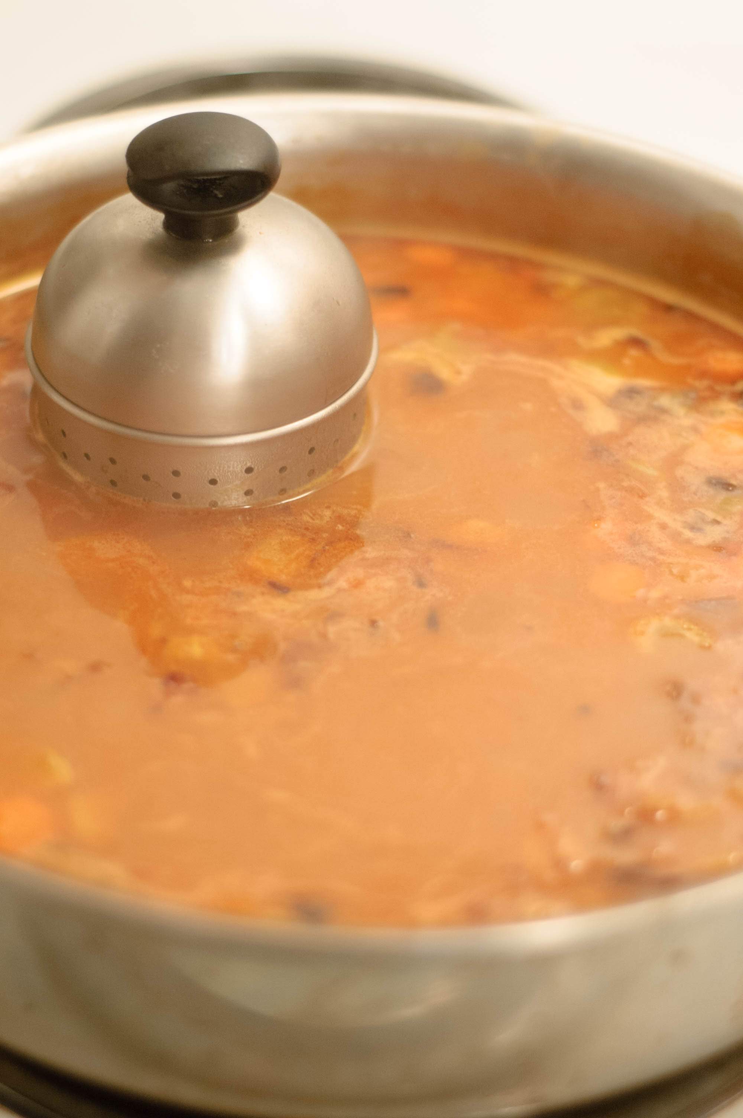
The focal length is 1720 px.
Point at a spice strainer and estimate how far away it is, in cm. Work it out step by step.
Position in the image: (201, 330)
Edges: (198, 504), (204, 112)
Size in the image = sqrt((204 - 198)**2 + (504 - 112)**2) = 392 px
Actual size ~ 9.5 cm
Distance = focal length * actual size / size in the image = 1720 * 9.5 / 392 = 41.7 cm
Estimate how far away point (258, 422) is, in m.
0.416
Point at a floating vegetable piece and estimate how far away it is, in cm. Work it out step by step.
Position in the image: (668, 630)
Edges: (631, 629), (712, 635)
Size in the image = sqrt((712 - 631)**2 + (635 - 629)**2) = 81 px
Actual size ~ 1.9 cm
Distance = focal length * actual size / size in the image = 1720 * 1.9 / 81 = 40.3 cm
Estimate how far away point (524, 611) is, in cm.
40.9
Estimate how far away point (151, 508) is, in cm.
42.7
